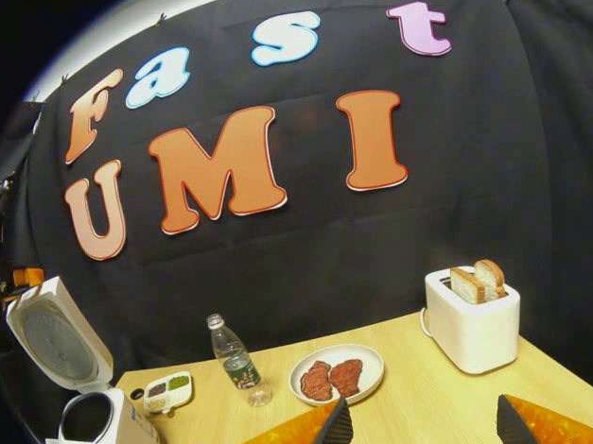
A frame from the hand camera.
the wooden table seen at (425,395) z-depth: 40.9 cm
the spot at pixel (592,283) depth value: 55.4 cm
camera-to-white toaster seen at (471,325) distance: 40.2 cm
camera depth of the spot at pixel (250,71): 77.6 cm
